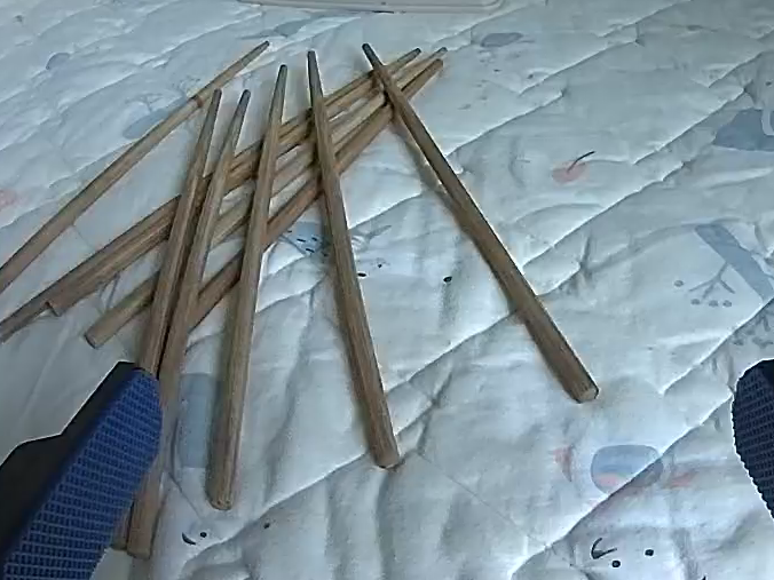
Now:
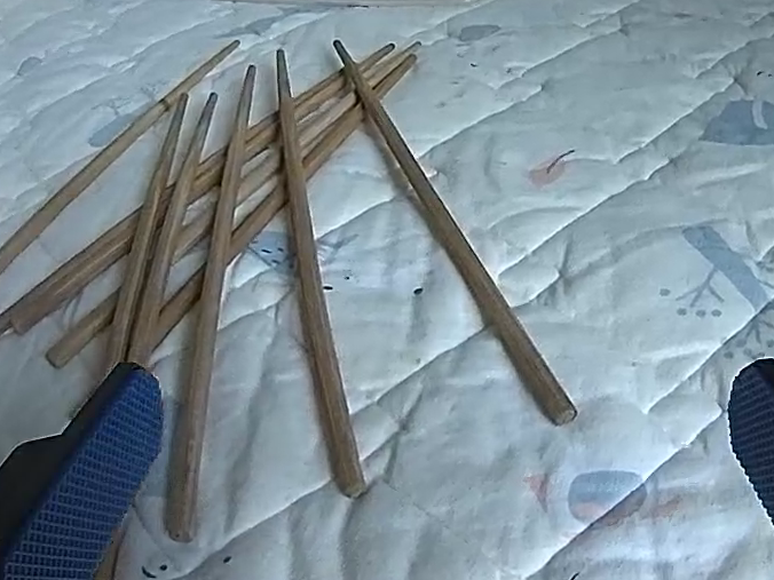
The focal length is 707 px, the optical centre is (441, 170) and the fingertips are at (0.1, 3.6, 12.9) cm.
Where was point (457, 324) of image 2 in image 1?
[485, 310]
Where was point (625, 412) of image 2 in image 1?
[643, 392]
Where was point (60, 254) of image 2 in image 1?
[95, 240]
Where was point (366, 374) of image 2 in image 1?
[399, 355]
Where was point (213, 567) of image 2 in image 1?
[253, 534]
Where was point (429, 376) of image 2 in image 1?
[459, 358]
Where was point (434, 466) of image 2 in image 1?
[464, 440]
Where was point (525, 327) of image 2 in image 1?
[550, 313]
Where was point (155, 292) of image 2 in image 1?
[193, 276]
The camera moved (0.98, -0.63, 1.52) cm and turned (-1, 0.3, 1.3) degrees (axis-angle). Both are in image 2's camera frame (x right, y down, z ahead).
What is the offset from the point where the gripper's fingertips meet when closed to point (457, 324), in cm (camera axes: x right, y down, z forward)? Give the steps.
Same point in image 1: (485, 310)
Lens distortion: small
Corrected for the turn = (485, 310) rotated by (1, -0.3, -1.3) degrees = (484, 296)
Shift in y = 296 - 324 = -28 px
Pixels from centre = 296 - 170 = 126 px
Depth = (focal length · move down - pixels from centre · move ahead) / shift = (707 · (-0.63) - 126 · 1.52) / (-28) = (-445.41 - 191.52) / (-28) = -636.93 / (-28) = 22.7 cm
Right of the camera = (x - centre x) · depth / focal length = (457 - 441) · 22.7 / 707 = 0.5 cm
Down from the camera = (y - centre y) · depth / focal length = (324 - 170) · 22.7 / 707 = 4.9 cm
From the fingertips = (right, down, depth) - fingertips = (0.5, 4.9, 22.7) - (0.1, 3.6, 12.9) = (0.4, 1.3, 9.8) cm
Between the fingers? no
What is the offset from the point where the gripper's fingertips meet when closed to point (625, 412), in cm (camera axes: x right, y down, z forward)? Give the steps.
Same point in image 1: (643, 392)
Lens distortion: significant, but it mostly cancels in the depth
Corrected for the turn = (643, 392) rotated by (1, -0.3, -1.3) degrees = (643, 374)
Shift in y = 374 - 412 = -38 px
Pixels from centre = 374 - 170 = 204 px
Depth = (focal length · move down - pixels from centre · move ahead) / shift = (707 · (-0.63) - 204 · 1.52) / (-38) = (-445.41 - 310.08) / (-38) = -755.49 / (-38) = 19.9 cm
Right of the camera ≈ 5.6 cm
Down from the camera ≈ 7.3 cm
From the fingertips = (right, down, depth) - fingertips = (5.6, 7.3, 19.9) - (0.1, 3.6, 12.9) = (5.5, 3.7, 7.0) cm
Between the fingers? no
